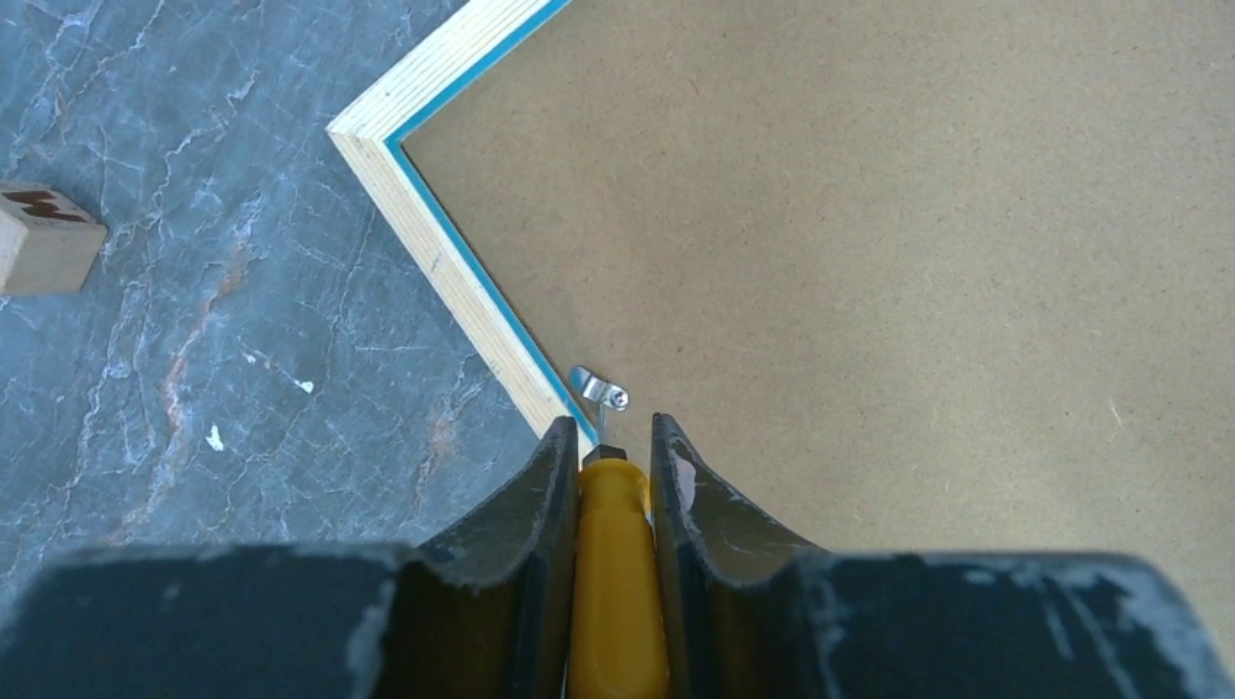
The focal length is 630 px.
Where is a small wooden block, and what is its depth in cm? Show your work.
Pixel: (53, 233)
Edges: (53, 191), (53, 291)
Size in pixels = 291 - 191 = 100 px
Physical size: about 3.7 cm
Depth = focal length * physical size / size in pixels = 630 * 3.7 / 100 = 23.3 cm
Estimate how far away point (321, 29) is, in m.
0.214
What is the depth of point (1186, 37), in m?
0.171
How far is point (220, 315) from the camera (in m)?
0.238
